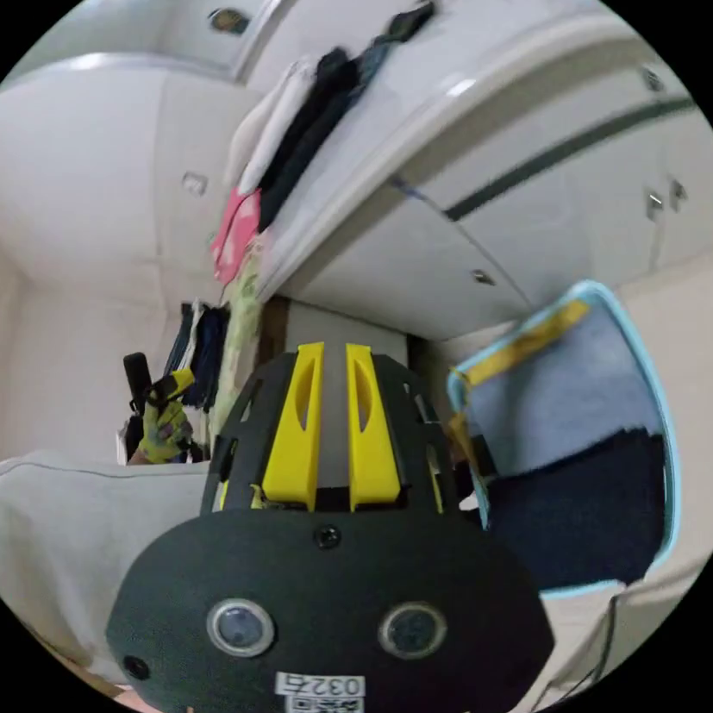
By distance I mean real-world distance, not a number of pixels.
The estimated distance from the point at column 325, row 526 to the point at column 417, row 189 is 0.290 metres.
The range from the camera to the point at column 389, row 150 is 0.164 metres.
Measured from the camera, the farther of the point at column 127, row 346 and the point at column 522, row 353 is the point at column 127, row 346.
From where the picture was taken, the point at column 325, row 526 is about 0.047 metres away.
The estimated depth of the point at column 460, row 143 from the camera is 0.162 metres.
